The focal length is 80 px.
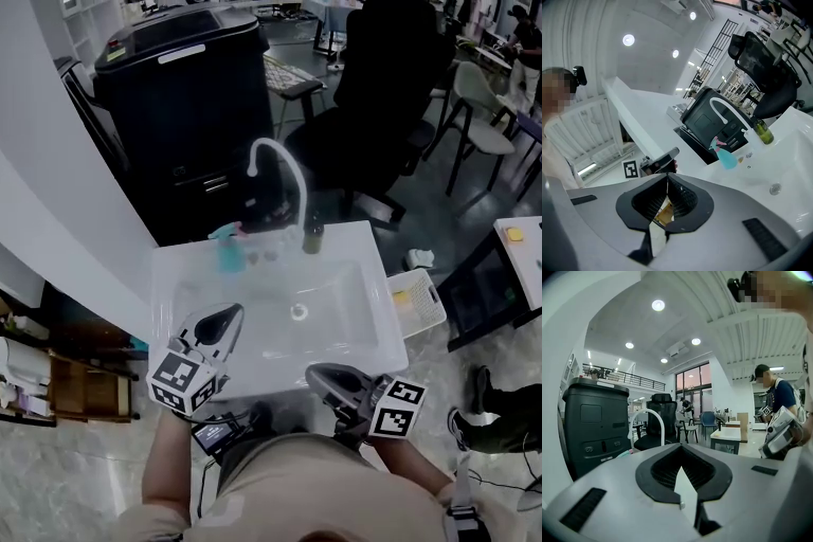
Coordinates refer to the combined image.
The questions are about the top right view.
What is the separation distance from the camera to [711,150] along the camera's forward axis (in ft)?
2.85

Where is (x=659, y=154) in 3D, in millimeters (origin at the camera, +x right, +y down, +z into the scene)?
(-141, 152, 606)

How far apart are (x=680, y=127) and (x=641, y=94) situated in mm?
2374

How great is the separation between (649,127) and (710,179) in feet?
1.92

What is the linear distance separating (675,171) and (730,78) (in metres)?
6.31

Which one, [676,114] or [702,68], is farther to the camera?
[702,68]

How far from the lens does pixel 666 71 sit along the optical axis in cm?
409.8

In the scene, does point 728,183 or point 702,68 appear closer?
point 728,183

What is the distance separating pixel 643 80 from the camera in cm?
350.4

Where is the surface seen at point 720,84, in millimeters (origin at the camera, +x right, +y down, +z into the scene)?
(3088, -3482, 4793)

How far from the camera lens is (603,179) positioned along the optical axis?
2.37 meters

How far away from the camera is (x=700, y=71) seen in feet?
15.04

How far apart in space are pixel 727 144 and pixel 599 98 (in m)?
2.12

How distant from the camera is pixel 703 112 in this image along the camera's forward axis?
2.619ft

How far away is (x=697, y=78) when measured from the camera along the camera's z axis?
16.124ft

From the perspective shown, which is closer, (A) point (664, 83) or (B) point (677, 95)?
(A) point (664, 83)

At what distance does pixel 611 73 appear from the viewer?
0.83 m

